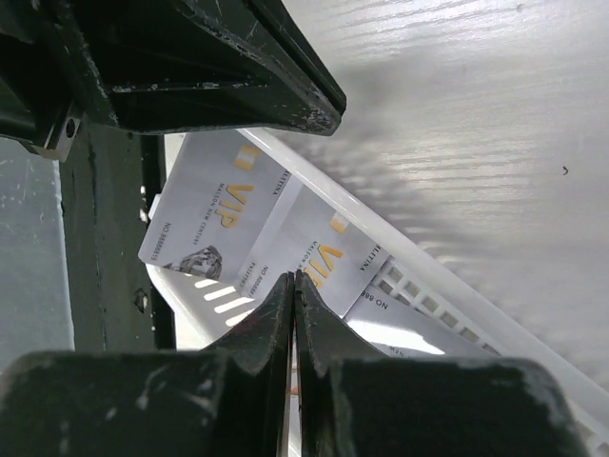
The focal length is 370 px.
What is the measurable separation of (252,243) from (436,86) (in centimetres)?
11.6

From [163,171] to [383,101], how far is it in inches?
6.37

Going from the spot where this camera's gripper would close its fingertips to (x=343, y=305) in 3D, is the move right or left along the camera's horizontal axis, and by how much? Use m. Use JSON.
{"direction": "right", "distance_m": 0.022}

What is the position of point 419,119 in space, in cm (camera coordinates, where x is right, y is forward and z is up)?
(4.7, 15.4, 4.6)

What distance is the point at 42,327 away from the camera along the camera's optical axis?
381mm

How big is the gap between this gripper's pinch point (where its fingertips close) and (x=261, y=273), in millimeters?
55

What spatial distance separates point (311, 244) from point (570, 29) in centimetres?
12.6

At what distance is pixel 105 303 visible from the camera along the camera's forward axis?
0.306 meters

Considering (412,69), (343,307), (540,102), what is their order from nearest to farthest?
1. (540,102)
2. (412,69)
3. (343,307)

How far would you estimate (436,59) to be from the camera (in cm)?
14.7

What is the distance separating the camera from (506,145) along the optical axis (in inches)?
5.39

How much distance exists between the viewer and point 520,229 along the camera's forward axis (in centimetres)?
13.7

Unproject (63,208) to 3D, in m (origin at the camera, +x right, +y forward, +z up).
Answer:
(-0.214, 0.327, 0.020)

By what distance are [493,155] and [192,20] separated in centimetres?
11.3

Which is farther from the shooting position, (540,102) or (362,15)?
(362,15)

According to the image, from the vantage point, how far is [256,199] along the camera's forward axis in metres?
0.188

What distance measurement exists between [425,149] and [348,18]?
0.230 feet

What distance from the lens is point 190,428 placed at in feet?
0.097

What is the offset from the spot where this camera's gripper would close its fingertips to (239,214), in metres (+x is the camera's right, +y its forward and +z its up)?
(-0.029, 0.041, 0.029)

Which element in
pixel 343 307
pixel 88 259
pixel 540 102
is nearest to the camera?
pixel 540 102

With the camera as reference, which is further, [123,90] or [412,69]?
[412,69]

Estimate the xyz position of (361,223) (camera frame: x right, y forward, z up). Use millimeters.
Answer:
(19, 127, 3)

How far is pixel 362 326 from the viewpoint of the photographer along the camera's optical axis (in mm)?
173

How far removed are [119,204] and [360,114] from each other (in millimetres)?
202

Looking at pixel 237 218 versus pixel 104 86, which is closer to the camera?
pixel 104 86

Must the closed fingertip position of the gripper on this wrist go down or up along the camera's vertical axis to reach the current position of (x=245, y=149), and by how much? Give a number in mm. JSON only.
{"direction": "up", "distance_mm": 58}

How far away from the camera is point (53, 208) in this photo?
0.339m
